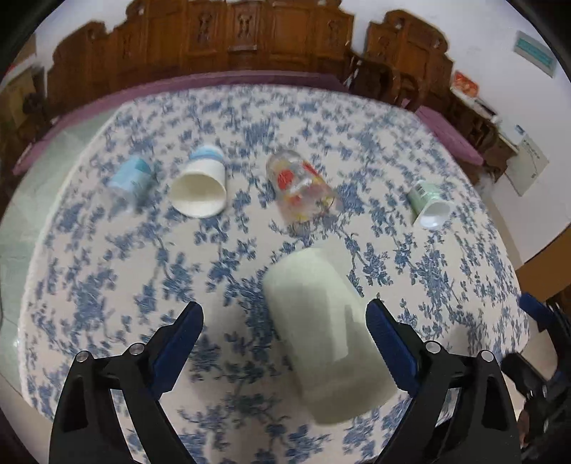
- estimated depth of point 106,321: 17.8 centimetres
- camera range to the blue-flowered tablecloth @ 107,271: 20.8 centimetres
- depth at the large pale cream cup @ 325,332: 14.2 centimetres
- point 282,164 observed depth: 25.8 centimetres
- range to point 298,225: 27.5 centimetres
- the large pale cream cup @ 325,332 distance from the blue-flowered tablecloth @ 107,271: 26.1 centimetres
